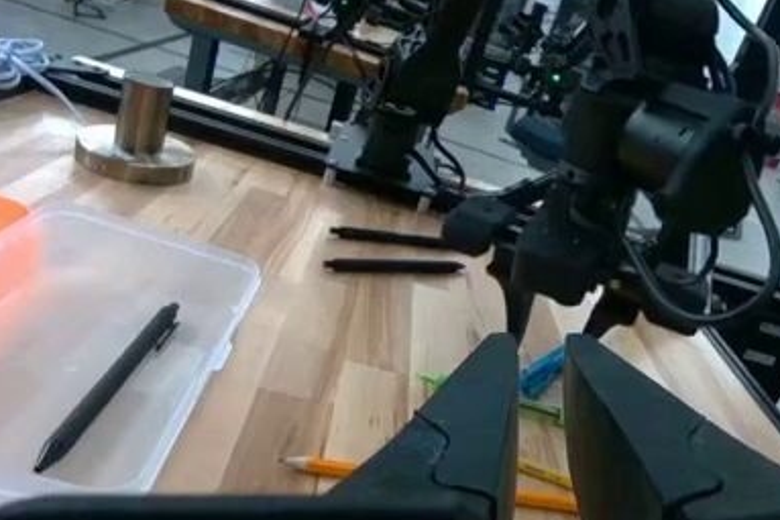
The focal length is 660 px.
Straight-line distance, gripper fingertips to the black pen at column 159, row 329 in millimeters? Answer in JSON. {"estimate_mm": 332}
